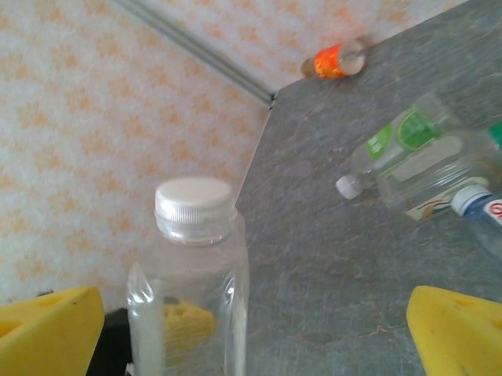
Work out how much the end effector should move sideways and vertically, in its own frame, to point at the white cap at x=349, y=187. Shift 12.6cm right and 10.9cm down.
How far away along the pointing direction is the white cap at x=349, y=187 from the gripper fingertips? Estimated 29.7cm.
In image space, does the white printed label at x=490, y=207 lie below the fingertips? No.
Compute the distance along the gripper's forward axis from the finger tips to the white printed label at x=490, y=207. Around 14.9cm forward.
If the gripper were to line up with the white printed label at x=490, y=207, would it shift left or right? Looks like right.
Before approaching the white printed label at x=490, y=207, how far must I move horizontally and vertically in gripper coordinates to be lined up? The gripper should go 19.5cm right and 5.4cm down.
